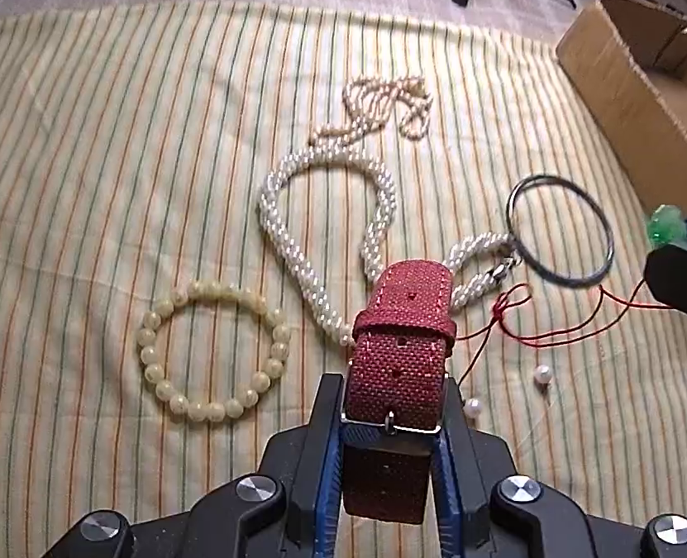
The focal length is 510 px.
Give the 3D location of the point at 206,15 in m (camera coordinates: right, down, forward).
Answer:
(-0.087, -0.160, 0.275)

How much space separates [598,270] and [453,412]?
0.630 feet

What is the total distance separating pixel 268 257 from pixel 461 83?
16.9cm

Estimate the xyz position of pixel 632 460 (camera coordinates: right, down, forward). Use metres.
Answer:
(0.142, 0.092, 0.213)

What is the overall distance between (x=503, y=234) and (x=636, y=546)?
20.4cm

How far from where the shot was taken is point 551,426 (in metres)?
0.214

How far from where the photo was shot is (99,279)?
0.199 metres

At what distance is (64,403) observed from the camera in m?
0.176

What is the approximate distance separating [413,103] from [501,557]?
0.253m

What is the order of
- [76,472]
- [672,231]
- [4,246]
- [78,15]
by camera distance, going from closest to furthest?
[672,231]
[76,472]
[4,246]
[78,15]

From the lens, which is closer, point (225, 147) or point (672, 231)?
point (672, 231)

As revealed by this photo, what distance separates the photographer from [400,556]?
179 millimetres

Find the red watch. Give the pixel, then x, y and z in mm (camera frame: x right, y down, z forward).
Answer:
(401, 336), at (12, 12, 102)

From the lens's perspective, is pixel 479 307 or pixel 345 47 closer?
pixel 479 307

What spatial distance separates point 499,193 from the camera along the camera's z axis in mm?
265

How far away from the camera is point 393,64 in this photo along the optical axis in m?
0.288

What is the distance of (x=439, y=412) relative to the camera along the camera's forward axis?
0.315ft

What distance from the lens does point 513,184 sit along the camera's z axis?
0.270m
